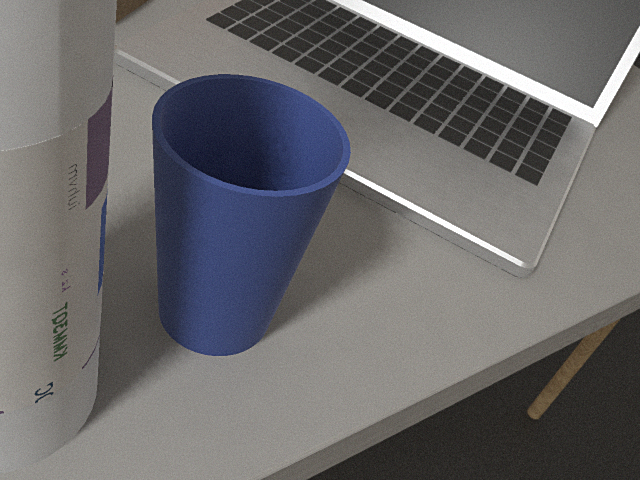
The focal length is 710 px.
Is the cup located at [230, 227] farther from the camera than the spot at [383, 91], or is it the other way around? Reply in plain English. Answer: The spot at [383, 91], I'd say.
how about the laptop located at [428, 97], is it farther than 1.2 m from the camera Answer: no
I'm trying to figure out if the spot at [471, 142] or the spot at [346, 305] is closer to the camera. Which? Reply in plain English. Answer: The spot at [346, 305] is closer to the camera.
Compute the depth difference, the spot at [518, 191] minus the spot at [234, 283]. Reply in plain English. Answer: Roughly 0.175 m.
